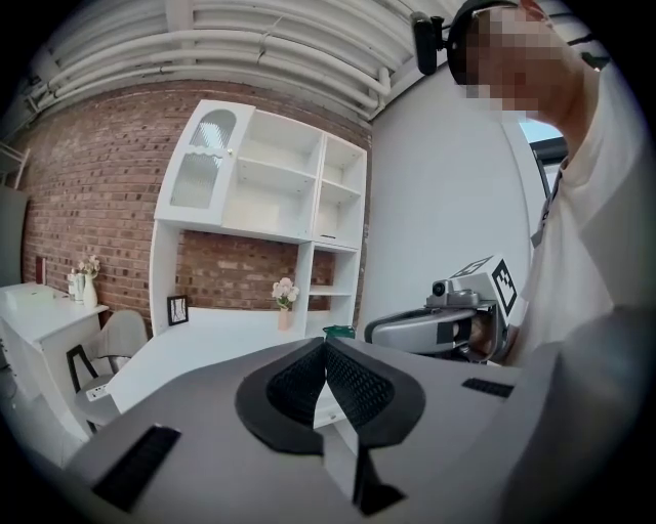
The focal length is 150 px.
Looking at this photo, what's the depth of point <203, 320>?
Roughly 702 millimeters.

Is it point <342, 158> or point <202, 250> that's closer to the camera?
Point <202, 250>.

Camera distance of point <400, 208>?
Roughly 1010 millimeters.

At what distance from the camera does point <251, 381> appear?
Roughly 54 millimeters.

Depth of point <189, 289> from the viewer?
Roughly 723 millimeters.

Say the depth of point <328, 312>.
Roughly 1035 millimeters.

